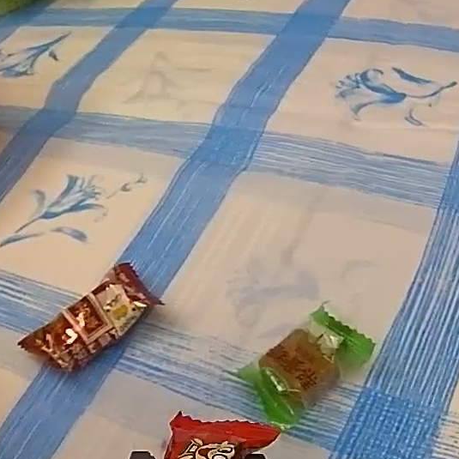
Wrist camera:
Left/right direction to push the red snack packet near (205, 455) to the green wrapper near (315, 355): right.
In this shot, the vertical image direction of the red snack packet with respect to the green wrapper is down.
